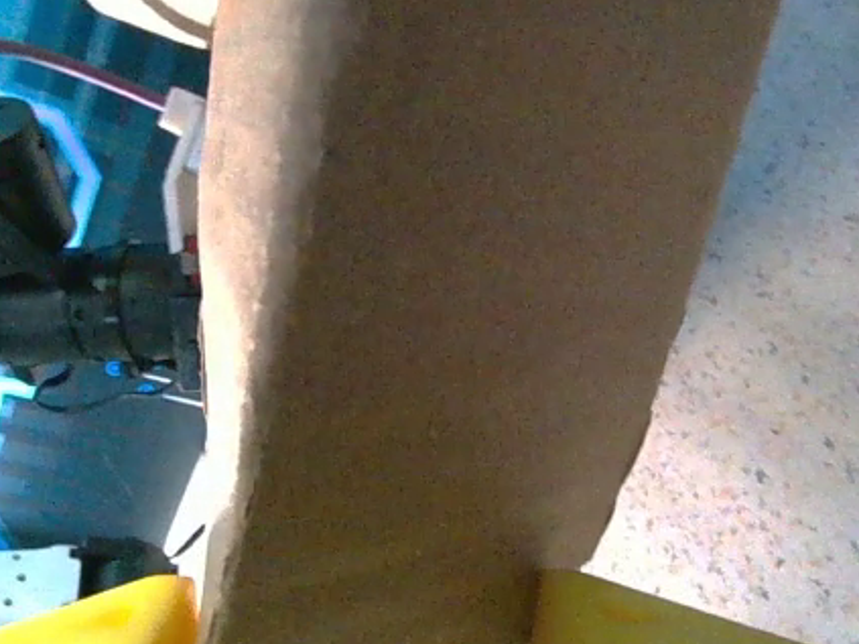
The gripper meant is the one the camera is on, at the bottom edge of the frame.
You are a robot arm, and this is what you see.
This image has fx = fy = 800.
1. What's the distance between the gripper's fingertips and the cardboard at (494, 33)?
roughly 2.6 inches
